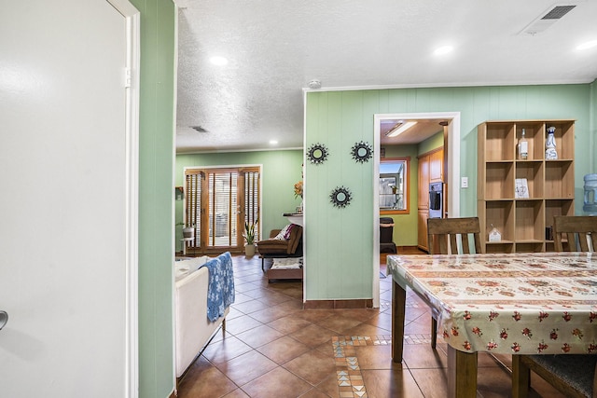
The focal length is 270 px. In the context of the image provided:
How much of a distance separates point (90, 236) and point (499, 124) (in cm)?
365

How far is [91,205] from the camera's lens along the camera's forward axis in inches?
42.8

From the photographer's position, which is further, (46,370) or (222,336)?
(222,336)

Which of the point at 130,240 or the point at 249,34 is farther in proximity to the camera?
the point at 249,34

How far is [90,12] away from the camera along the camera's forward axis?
1.09 meters

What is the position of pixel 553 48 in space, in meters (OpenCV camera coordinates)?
(2.22, -1.31, 2.39)

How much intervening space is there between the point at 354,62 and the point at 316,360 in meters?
2.60

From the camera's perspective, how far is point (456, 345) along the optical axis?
1.04 m

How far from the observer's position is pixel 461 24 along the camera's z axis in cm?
205

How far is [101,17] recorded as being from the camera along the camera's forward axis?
1138mm

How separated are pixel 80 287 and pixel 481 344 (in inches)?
59.7

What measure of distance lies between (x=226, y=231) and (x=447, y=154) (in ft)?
17.5

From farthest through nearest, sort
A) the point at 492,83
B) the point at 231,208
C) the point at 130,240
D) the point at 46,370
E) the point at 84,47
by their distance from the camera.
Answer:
the point at 231,208 → the point at 492,83 → the point at 130,240 → the point at 84,47 → the point at 46,370

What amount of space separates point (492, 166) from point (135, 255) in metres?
3.47

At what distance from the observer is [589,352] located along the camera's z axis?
3.31 ft

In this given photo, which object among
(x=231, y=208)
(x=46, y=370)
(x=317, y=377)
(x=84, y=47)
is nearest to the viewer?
(x=46, y=370)

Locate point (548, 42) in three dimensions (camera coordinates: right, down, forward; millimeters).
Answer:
(2099, -1313, 2303)

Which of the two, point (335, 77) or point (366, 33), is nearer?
point (366, 33)

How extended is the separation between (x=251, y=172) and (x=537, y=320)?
21.0 ft

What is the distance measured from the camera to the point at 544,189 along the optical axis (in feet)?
9.38

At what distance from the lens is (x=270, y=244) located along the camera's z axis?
15.4 feet

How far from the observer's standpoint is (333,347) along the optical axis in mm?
2299

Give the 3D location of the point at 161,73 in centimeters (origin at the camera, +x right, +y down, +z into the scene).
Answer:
(-79, -72, 158)
